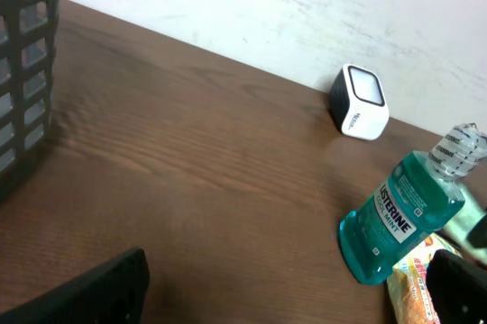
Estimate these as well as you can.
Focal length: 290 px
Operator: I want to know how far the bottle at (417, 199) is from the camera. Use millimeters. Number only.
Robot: 242
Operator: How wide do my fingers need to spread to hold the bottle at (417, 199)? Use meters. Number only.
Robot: 0.061
